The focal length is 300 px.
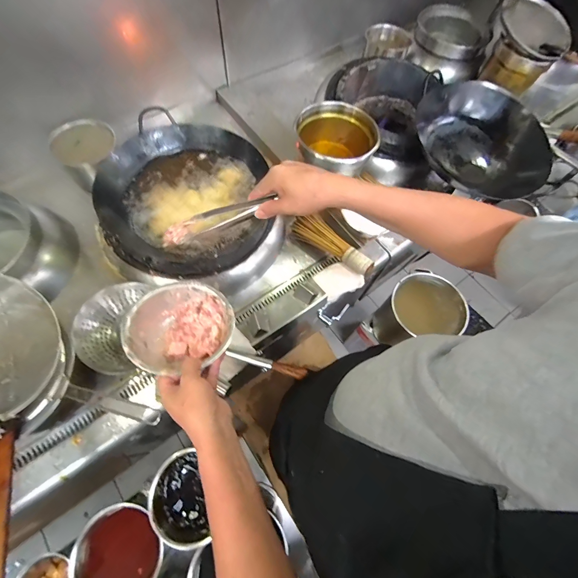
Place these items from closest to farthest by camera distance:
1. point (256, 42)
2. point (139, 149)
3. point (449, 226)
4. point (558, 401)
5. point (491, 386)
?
point (558, 401)
point (491, 386)
point (449, 226)
point (139, 149)
point (256, 42)

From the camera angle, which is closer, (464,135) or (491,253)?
(491,253)

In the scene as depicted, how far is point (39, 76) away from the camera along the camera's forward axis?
954 mm

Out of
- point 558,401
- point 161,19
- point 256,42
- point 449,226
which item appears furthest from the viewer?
point 256,42

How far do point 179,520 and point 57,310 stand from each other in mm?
642

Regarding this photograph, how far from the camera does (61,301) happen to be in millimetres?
854

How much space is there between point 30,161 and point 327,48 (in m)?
1.233

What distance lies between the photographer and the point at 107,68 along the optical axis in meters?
1.017

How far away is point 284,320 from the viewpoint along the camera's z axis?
78.7 cm

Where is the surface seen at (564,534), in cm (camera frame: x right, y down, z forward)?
(12.5, 11.1, 13.5)

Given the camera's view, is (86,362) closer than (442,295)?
Yes

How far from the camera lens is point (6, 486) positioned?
50.2 centimetres

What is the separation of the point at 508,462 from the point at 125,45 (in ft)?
4.566

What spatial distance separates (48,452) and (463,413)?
0.828 m

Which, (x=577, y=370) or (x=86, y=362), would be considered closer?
(x=577, y=370)

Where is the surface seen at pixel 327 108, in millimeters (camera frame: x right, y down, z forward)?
(110, -516, 850)

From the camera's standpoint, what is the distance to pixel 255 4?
43.56 inches

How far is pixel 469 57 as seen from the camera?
117.8 cm

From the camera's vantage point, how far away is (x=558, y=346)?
8.32 inches

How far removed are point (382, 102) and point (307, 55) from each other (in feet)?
1.349

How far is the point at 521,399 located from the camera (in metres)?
0.197

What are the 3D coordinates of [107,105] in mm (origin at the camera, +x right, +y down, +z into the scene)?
(-667, -676, 1094)

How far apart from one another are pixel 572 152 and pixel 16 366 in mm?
1725
